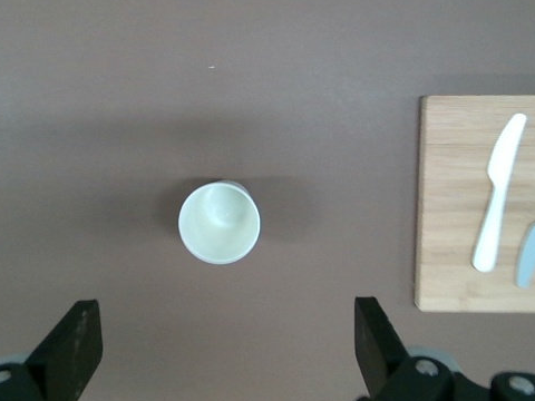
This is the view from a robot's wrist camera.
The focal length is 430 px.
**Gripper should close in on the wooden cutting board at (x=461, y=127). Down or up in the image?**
up

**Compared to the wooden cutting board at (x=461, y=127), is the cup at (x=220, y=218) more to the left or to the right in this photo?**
left

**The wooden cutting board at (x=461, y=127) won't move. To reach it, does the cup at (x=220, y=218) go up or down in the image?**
up

